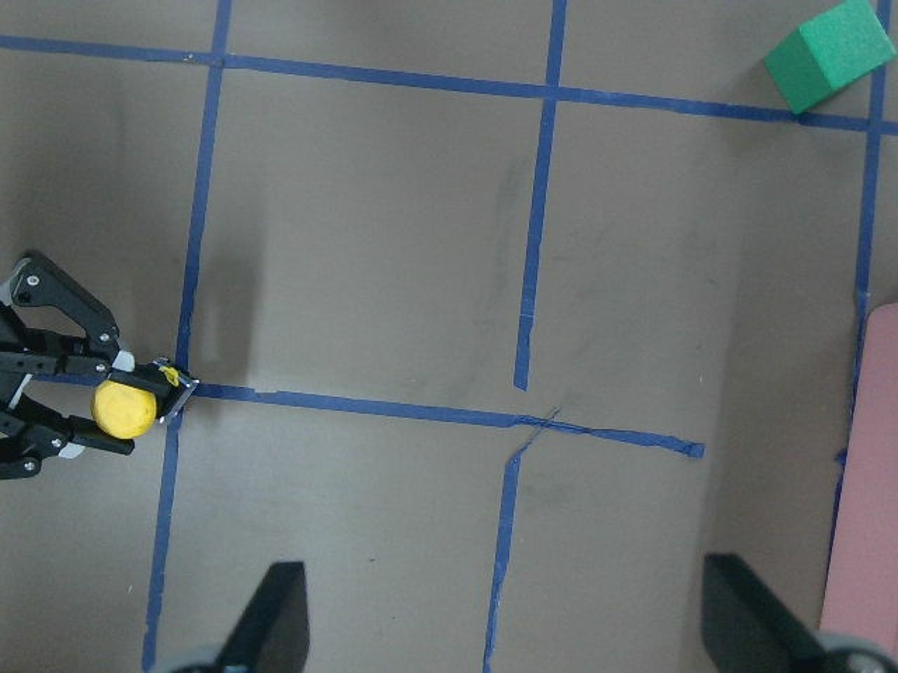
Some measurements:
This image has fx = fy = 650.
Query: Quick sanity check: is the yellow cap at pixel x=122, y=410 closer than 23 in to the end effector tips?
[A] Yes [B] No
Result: A
